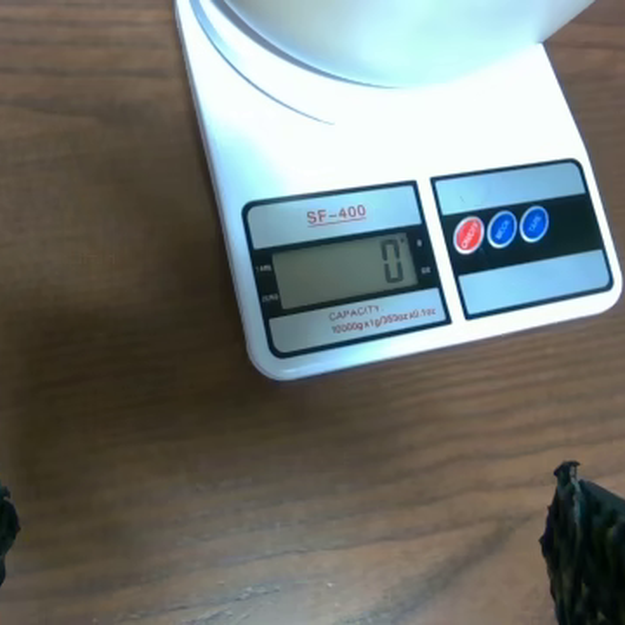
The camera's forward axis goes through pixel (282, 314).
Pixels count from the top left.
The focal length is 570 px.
[request] so where's the display relative to the camera? x, y, z please, in inches, axes x right, y down, z forward.
[reply] [1.0, -0.6, 7.9]
[request] x, y, z in inches of the red button relative to the camera (x right, y down, z forward)?
[reply] [2.8, -1.3, 8.4]
